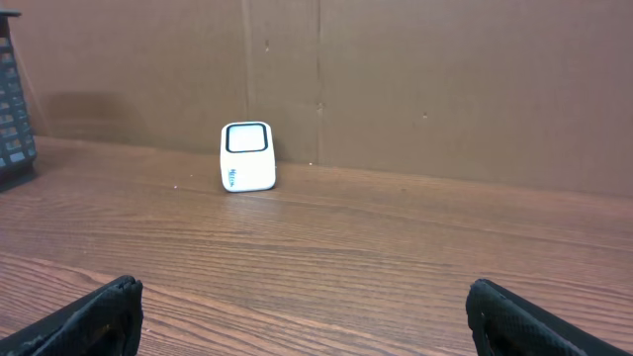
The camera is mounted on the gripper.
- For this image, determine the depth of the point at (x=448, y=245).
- 41.8 cm.
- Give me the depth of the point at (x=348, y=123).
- 60.7 cm.
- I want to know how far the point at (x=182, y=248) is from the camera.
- 41.3 cm.
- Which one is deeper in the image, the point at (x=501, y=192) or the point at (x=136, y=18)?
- The point at (x=136, y=18).
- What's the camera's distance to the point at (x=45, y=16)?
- 69.6 cm.
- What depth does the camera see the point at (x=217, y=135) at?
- 70.2 cm.
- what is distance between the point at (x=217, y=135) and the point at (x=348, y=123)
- 29.3 cm.
